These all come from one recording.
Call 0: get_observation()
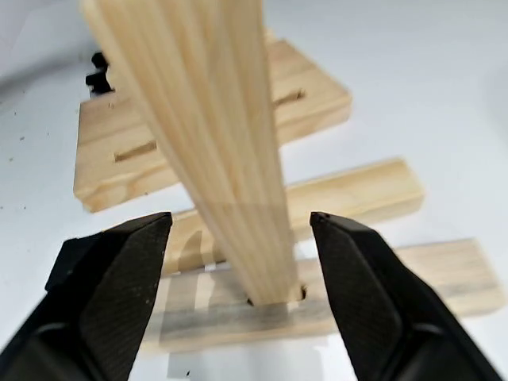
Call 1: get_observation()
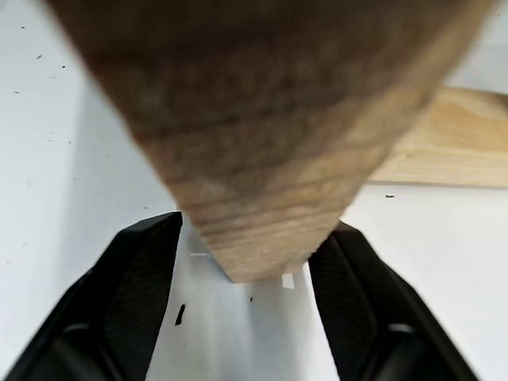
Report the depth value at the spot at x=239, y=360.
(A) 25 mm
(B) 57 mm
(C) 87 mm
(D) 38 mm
(C) 87 mm
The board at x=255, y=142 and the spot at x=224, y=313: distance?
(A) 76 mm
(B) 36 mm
(A) 76 mm
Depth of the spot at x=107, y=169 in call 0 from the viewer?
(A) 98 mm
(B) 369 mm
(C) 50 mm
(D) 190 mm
(D) 190 mm
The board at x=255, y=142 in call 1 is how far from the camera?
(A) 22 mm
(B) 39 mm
(B) 39 mm
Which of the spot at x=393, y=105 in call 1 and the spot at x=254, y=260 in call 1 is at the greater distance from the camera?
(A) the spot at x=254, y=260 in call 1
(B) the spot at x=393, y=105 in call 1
(A) the spot at x=254, y=260 in call 1
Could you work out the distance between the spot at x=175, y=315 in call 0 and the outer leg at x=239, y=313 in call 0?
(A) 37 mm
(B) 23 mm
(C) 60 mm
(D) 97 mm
(A) 37 mm
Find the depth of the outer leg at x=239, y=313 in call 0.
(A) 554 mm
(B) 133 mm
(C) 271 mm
(B) 133 mm
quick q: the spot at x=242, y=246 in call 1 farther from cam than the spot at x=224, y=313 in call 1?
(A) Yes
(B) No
(B) No
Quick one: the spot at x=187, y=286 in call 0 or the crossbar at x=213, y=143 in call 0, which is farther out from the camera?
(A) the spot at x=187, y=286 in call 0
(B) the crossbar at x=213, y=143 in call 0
(A) the spot at x=187, y=286 in call 0
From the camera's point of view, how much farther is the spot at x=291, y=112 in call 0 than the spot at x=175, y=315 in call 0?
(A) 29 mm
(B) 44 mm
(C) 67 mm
(C) 67 mm
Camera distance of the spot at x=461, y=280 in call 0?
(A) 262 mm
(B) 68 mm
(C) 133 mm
(C) 133 mm
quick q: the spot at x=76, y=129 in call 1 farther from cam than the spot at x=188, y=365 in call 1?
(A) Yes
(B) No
(A) Yes
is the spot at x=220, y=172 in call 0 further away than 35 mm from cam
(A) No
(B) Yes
(B) Yes
